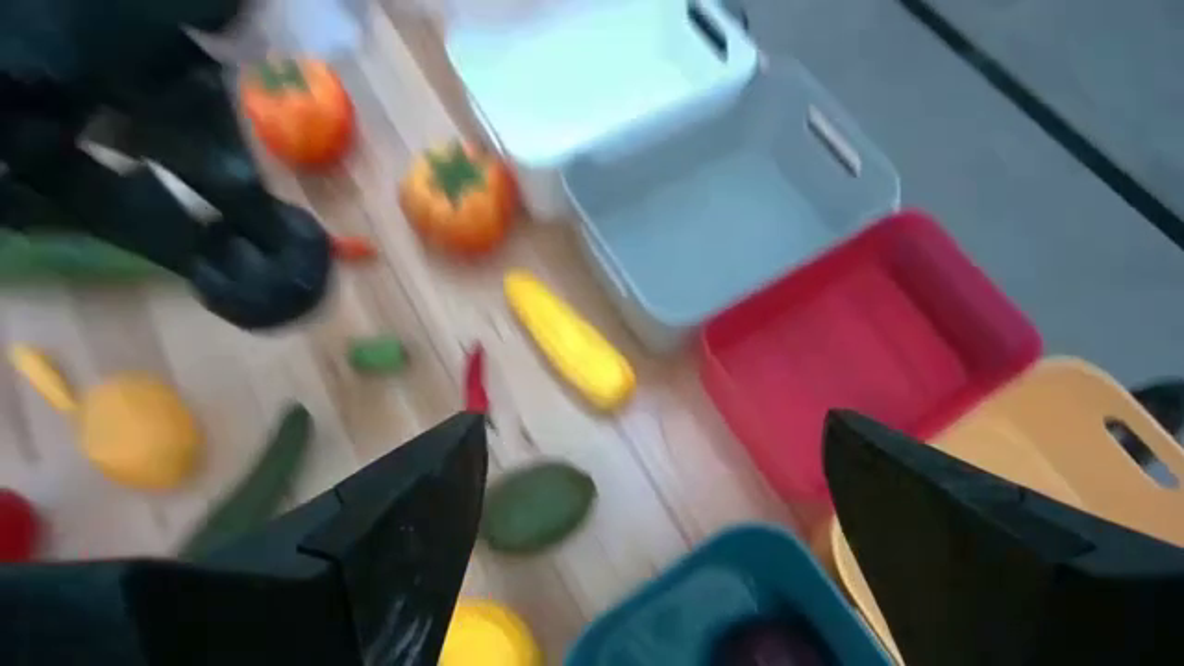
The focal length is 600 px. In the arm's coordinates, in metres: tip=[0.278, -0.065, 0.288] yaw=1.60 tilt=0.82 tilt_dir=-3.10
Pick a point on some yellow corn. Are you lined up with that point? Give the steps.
Yellow corn: pixel (589, 363)
Spot straight below the gripper: (619, 575)
Offset right in the image ≈ -0.019 m
Offset up in the image ≈ 0.123 m
Image right, in the arm's axes = (cos(yaw), sin(yaw)) = (cos(1.60), sin(1.60)) = (-0.029, 1.000)
Image up, in the arm's axes = (-sin(yaw), cos(yaw)) = (-1.000, -0.029)
Move = offset right × image right + offset up × image up = -0.019 × (-0.029, 1.000) + 0.123 × (-1.000, -0.029) = (-0.122, -0.023) m
Goal = tip + move = (0.278, -0.065) + (-0.122, -0.023) = (0.156, -0.088) m
Distance to move = √((-0.122)² + (-0.023)²) = 0.124 m
Lined up (within 0.02 m)? 0.124 ≥ 0.02, so no
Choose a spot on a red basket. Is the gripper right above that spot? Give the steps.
Red basket: pixel (885, 333)
Spot straight below the gripper: (619, 575)
Offset right in the image ≈ 0.193 m
Offset up in the image ≈ 0.163 m
Image right, in the arm's axes = (cos(yaw), sin(yaw)) = (cos(1.60), sin(1.60)) = (-0.029, 1.000)
Image up, in the arm's axes = (-sin(yaw), cos(yaw)) = (-1.000, -0.029)
Move = offset right × image right + offset up × image up = 0.193 × (-0.029, 1.000) + 0.163 × (-1.000, -0.029) = (-0.169, 0.188) m
Goal = tip + move = (0.278, -0.065) + (-0.169, 0.188) = (0.109, 0.123) m
Distance to move = √((-0.169)² + 0.188²) = 0.253 m
Lined up (within 0.02 m)? 0.253 ≥ 0.02, so no
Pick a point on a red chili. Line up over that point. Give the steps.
Red chili: pixel (474, 363)
Spot straight below the gripper: (619, 575)
Offset right in the image ≈ -0.099 m
Offset up in the image ≈ 0.134 m
Image right, in the arm's axes = (cos(yaw), sin(yaw)) = (cos(1.60), sin(1.60)) = (-0.029, 1.000)
Image up, in the arm's axes = (-sin(yaw), cos(yaw)) = (-1.000, -0.029)
Move = offset right × image right + offset up × image up = -0.099 × (-0.029, 1.000) + 0.134 × (-1.000, -0.029) = (-0.131, -0.103) m
Goal = tip + move = (0.278, -0.065) + (-0.131, -0.103) = (0.147, -0.168) m
Distance to move = √((-0.131)² + (-0.103)²) = 0.167 m
Lined up to begin with (within 0.02 m)? 0.167 ≥ 0.02, so no
